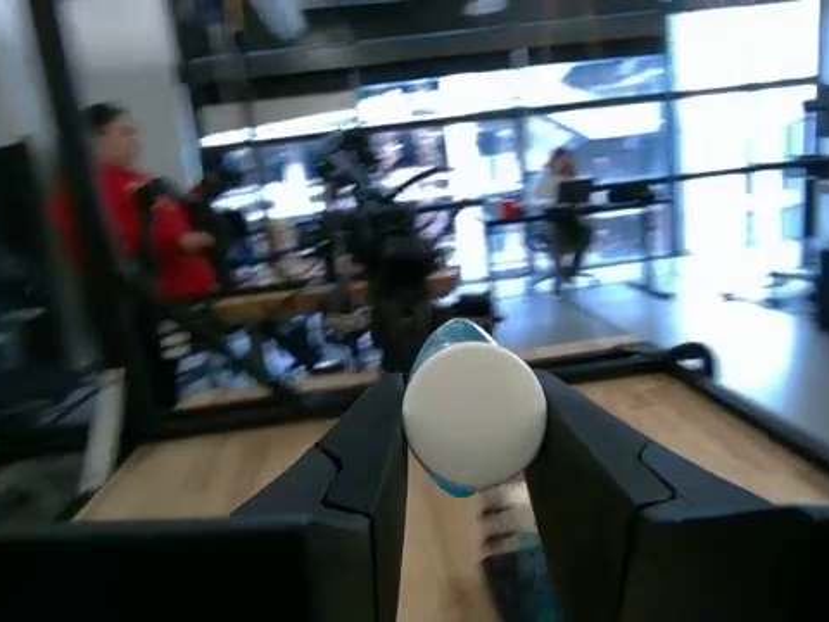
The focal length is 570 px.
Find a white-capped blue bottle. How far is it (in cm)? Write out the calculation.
Pixel: (475, 399)
Edges: (418, 460), (519, 359)
Size in the image = √((519 − 418)² + (460 − 359)²) = 143 px
Real size ≈ 2.2 cm
Depth = focal length × real size / size in the image = 570 × 2.2 / 143 = 8.8 cm
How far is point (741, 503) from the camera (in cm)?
5.9
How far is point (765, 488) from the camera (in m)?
0.485
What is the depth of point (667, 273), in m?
4.508
